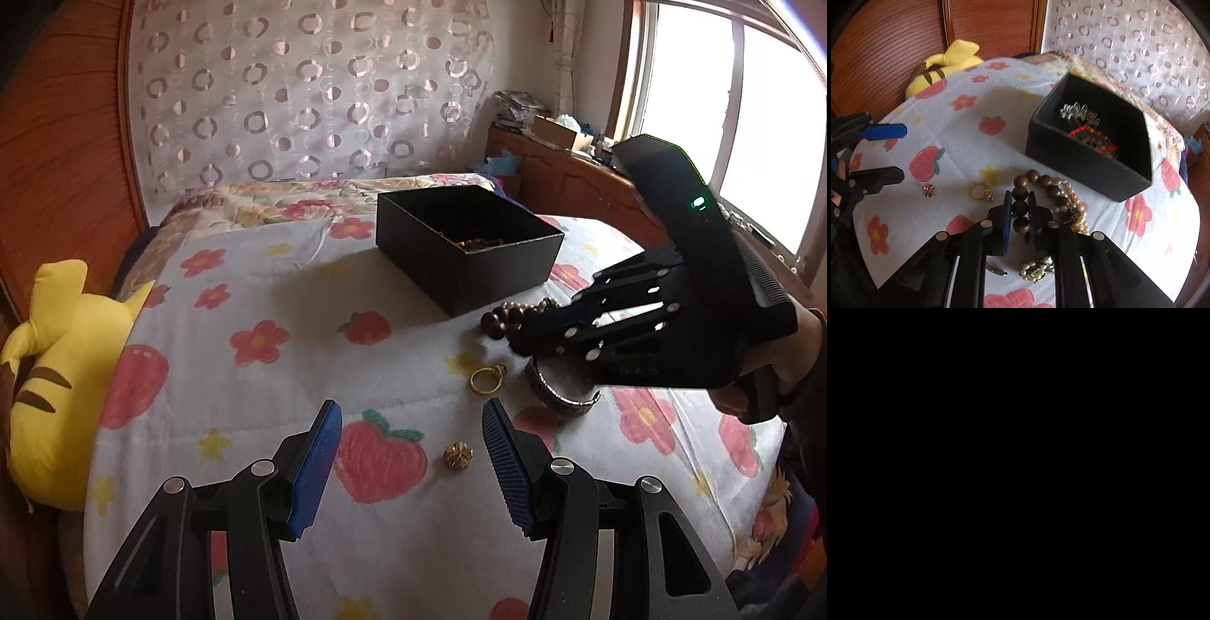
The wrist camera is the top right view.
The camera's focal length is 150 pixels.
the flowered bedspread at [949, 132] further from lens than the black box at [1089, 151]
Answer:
Yes.
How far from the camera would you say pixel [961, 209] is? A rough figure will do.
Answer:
Approximately 13 centimeters.
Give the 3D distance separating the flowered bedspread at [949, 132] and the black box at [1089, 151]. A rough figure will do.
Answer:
Approximately 17 centimeters.
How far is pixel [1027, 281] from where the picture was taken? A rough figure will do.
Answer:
Approximately 10 centimeters.
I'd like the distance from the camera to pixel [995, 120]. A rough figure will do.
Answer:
Approximately 19 centimeters.
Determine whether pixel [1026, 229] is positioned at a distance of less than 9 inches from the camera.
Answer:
Yes.
